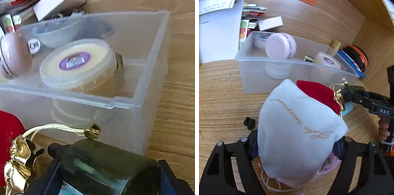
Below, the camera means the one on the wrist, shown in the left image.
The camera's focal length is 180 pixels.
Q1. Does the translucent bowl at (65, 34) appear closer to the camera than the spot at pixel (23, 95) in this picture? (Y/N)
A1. N.

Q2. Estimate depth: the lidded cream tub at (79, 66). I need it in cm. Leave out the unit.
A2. 14.3

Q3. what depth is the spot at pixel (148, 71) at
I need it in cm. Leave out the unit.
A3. 10.1

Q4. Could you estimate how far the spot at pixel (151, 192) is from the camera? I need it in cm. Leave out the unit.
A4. 9.0

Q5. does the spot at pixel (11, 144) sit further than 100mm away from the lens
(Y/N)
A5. Y.

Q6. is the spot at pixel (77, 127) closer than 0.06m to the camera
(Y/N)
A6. N.

